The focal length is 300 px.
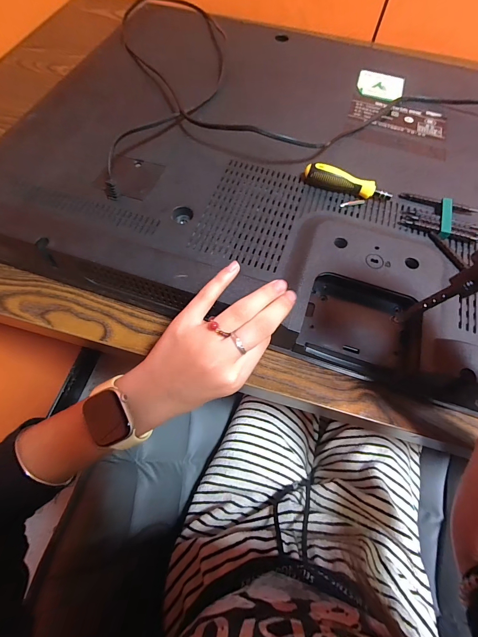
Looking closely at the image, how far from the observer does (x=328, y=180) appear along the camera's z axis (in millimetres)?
327

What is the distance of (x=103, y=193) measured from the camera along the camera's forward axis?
0.324m

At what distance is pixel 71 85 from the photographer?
16.42 inches

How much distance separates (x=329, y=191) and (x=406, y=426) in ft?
0.831

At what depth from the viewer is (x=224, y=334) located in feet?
0.686

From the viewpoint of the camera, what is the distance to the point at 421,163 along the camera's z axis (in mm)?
363

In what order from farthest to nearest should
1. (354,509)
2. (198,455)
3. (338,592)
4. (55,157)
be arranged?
(198,455)
(354,509)
(55,157)
(338,592)

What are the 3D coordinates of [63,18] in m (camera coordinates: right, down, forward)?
(-0.329, -0.564, 0.569)

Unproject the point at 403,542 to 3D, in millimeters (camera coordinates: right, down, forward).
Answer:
(228, 312, 422)

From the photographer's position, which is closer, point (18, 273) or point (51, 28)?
point (18, 273)

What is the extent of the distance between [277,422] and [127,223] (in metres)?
0.392

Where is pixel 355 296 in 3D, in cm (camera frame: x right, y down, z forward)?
(11.5, -2.1, 29.8)

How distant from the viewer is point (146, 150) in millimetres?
359

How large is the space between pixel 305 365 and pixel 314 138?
282mm

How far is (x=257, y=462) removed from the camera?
48.0cm

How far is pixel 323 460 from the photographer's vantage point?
1.725ft

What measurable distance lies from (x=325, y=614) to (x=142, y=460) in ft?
1.003

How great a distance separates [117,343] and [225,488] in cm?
31.2

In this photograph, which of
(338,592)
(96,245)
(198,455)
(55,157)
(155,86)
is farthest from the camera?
(198,455)

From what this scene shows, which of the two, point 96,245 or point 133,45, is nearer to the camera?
point 96,245

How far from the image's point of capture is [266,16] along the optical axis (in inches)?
23.93

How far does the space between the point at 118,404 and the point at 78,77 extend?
469mm

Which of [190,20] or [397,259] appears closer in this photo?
[397,259]
